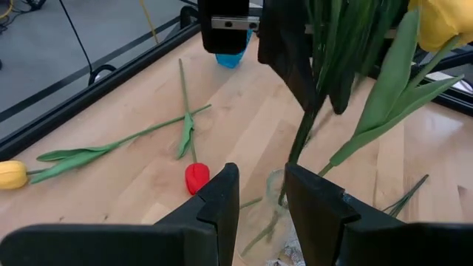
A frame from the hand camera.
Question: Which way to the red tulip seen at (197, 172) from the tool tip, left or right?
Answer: left

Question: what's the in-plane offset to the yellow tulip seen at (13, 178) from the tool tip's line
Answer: 290 mm to the left and 95 mm down

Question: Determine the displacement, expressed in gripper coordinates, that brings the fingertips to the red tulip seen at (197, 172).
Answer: 67 mm to the left, 106 mm down and 198 mm forward

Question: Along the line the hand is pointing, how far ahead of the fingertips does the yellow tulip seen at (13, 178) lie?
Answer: about 161 mm

